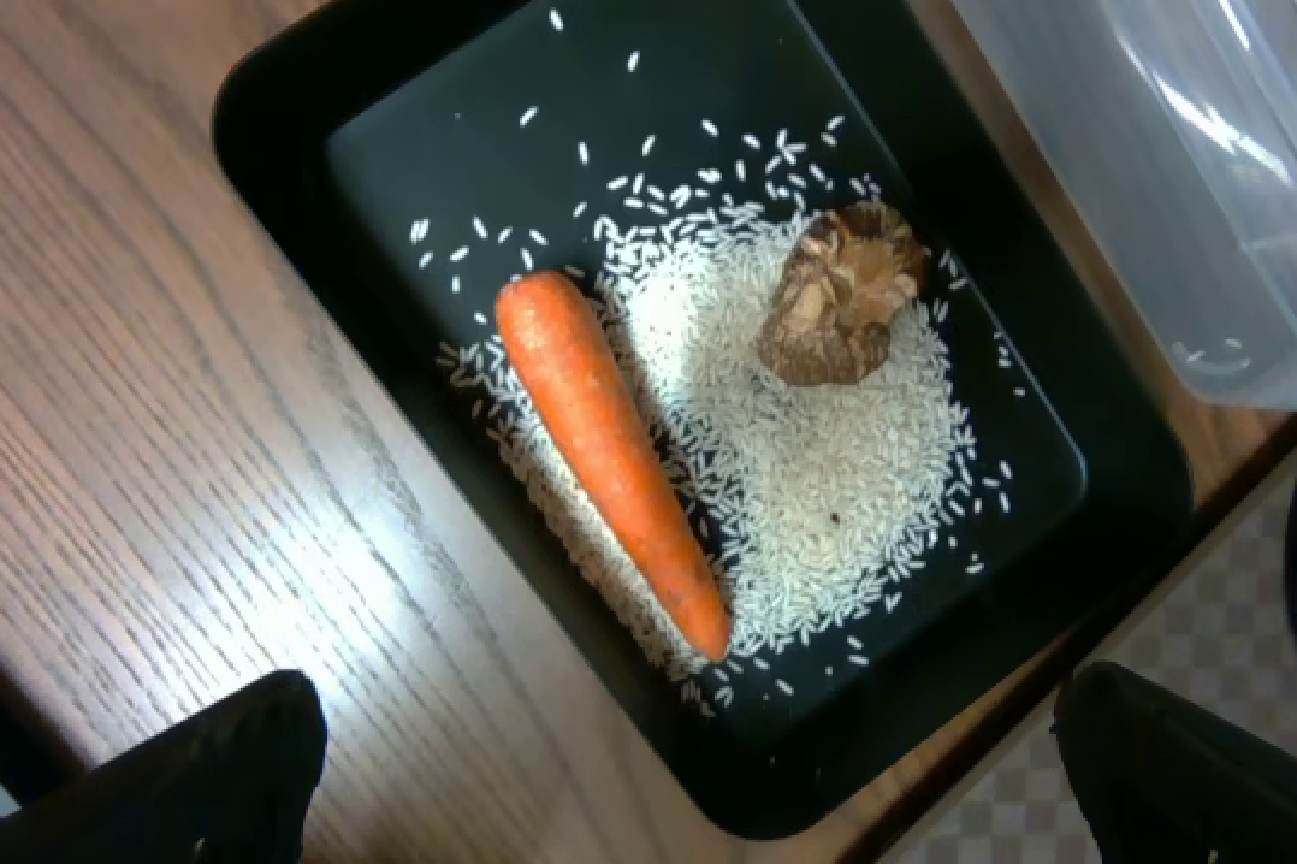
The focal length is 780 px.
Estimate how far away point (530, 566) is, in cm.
24.2
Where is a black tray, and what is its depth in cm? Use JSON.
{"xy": [364, 121], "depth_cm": 24.4}
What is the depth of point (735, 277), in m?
0.258
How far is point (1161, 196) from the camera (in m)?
0.233
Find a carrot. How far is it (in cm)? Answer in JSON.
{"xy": [552, 333], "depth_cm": 22.5}
